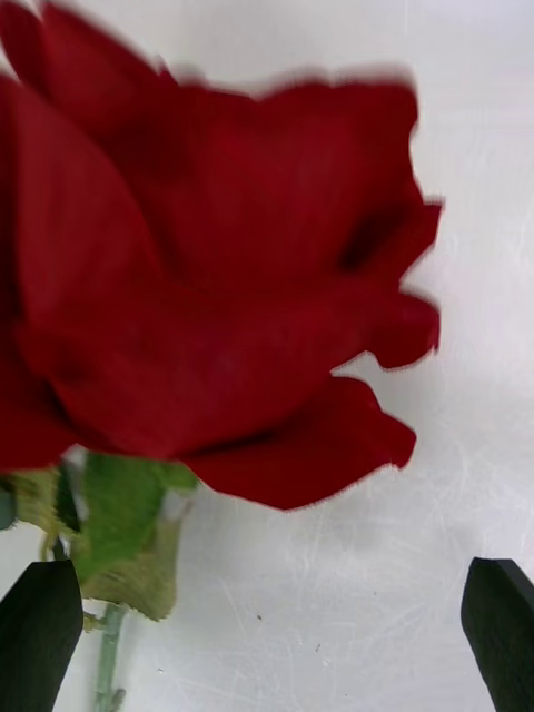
Q1. Distance from the surface at (x=428, y=26) to the surface at (x=421, y=577)? Reply in plain English.
A1. Measured in 3D, the distance from the surface at (x=421, y=577) to the surface at (x=428, y=26) is 14.6 centimetres.

Q2. Does the camera see the surface at (x=428, y=26) from a shorter distance than the surface at (x=421, y=577)? Answer yes or no.
A2. yes

Q3. how far apart the surface at (x=495, y=197) and the surface at (x=510, y=105)
Reply in plain English.
A3. The distance separating the surface at (x=495, y=197) and the surface at (x=510, y=105) is roughly 1.9 centimetres.

Q4. How far into the scene is the surface at (x=320, y=683), counting from the camera? Reply in plain English.
A4. The camera is separated from the surface at (x=320, y=683) by 15.3 centimetres.

Q5. The surface at (x=510, y=105) and the surface at (x=498, y=539): which one is nearer to the camera? Reply in plain English.
A5. Of the two, the surface at (x=510, y=105) and the surface at (x=498, y=539), the one nearest the camera is the surface at (x=510, y=105).

